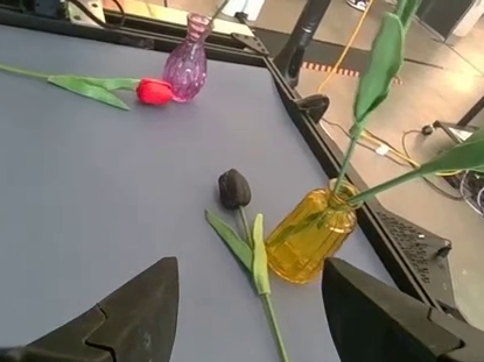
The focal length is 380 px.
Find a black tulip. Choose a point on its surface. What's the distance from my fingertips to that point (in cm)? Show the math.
Where the fingertips would meet: at (254, 275), depth ≈ 10.9 cm
Black tulip: at (233, 187), depth ≈ 42.0 cm
Forward = object depth − fingertip depth = 42.0 − 10.9 = 31.1 cm
Right of the fingertips ≈ 0.7 cm
Down from the fingertips ≈ -4.5 cm
Straight-line distance = √(forward² + right² + down²) = √(31.1² + 0.7² + (-4.5)²) = 31.4 cm
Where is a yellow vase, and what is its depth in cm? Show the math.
Pixel: (309, 236)
Edges: (279, 275), (348, 184)
Size in pixels = √((348 − 279)² + (275 − 184)²) = 114 px
Physical size ≈ 11.7 cm
Depth = focal length × physical size / size in pixels = 380 × 11.7 / 114 = 39.0 cm
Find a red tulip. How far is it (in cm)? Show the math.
Pixel: (154, 89)
Edges: (137, 91), (172, 91)
Size in pixels = 172 − 137 = 35 px
Physical size ≈ 4.7 cm
Depth = focal length × physical size / size in pixels = 380 × 4.7 / 35 = 51.0 cm
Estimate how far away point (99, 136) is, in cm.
44.0
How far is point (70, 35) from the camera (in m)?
0.559
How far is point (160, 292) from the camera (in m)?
0.082
